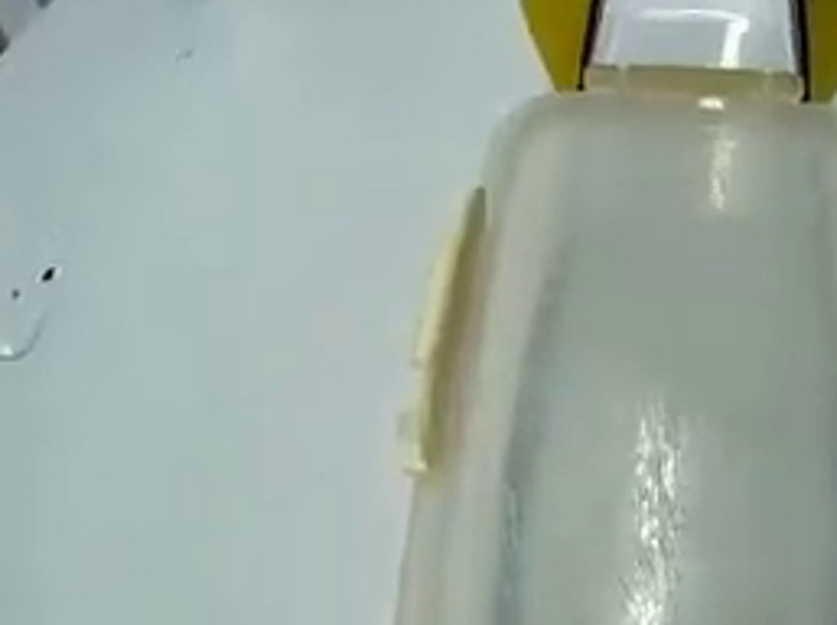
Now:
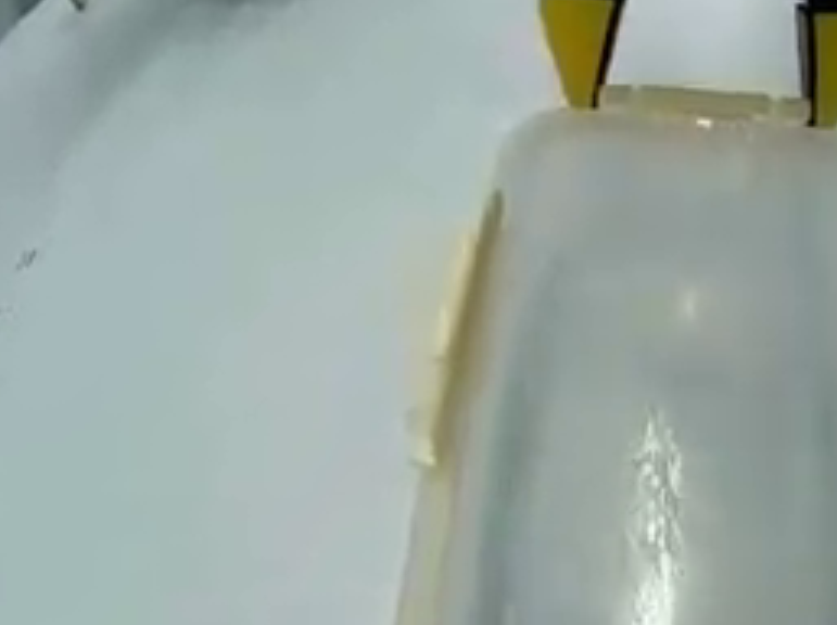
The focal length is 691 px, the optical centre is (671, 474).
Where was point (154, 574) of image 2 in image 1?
[315, 180]
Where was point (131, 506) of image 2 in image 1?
[297, 152]
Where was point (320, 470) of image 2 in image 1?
[457, 110]
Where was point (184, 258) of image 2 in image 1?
[338, 35]
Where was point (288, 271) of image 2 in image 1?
[427, 31]
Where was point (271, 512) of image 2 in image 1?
[418, 133]
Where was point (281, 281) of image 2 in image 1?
[423, 35]
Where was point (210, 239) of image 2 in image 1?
[359, 24]
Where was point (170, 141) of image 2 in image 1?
out of view
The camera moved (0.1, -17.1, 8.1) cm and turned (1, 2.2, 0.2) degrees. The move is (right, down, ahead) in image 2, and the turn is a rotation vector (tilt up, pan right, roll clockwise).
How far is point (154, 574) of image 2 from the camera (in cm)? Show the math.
Same point in image 1: (315, 180)
Lens distortion: too large to triangulate
Depth by eye ~ 19.2 cm
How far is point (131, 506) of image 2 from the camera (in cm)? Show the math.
Same point in image 1: (297, 152)
Lens distortion: too large to triangulate
Depth by eye ~ 20.1 cm
